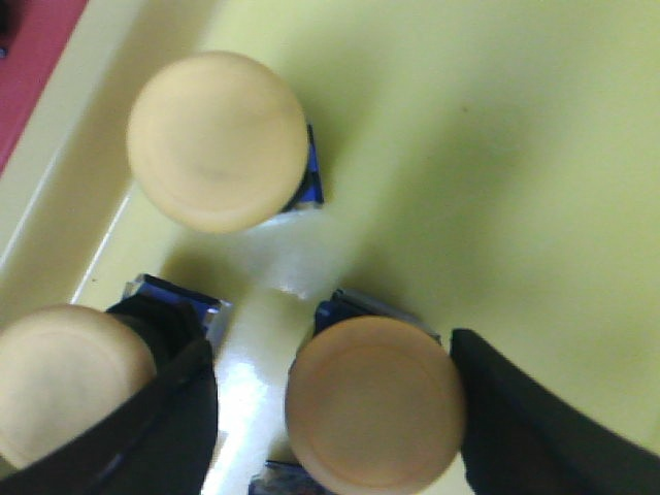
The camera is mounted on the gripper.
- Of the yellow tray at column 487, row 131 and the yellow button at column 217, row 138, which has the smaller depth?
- The yellow button.
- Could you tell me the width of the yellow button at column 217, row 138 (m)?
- Approximately 0.04 m.
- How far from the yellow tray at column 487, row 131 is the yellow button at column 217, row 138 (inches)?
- Approximately 4 in.
